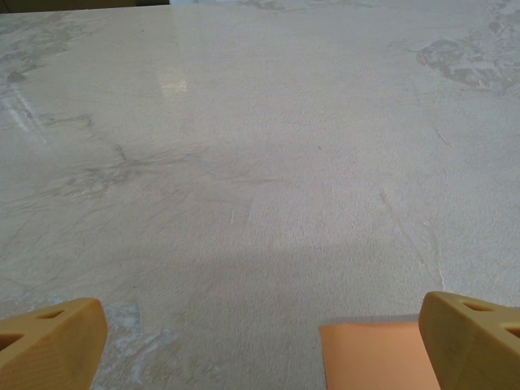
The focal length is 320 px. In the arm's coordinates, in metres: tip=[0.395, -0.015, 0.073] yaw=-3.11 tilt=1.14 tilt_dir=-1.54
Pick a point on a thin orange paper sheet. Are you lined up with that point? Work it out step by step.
Thin orange paper sheet: pixel (367, 357)
Where the gripper would land if lowered straight down: (265, 360)
Error right in the picture ≈ 0.045 m
Error up in the picture ≈ 0.002 m
Picture right, in the arm's axes = (cos(yaw), sin(yaw)) = (cos(-3.11), sin(-3.11)) = (-1.000, -0.032)
Picture up, in the arm's axes = (-sin(yaw), cos(yaw)) = (0.032, -1.000)
Move = error right · picture right + error up · picture up = 0.045 · (-1.000, -0.032) + 0.002 · (0.032, -1.000) = (-0.045, -0.003) m
New position = tip + move = (0.395, -0.015) + (-0.045, -0.003) = (0.350, -0.018) m
Distance to move = √((-0.045)² + (-0.003)²) = 0.045 m
Lined up (within 0.02 m)? 0.045 ≥ 0.02, so no
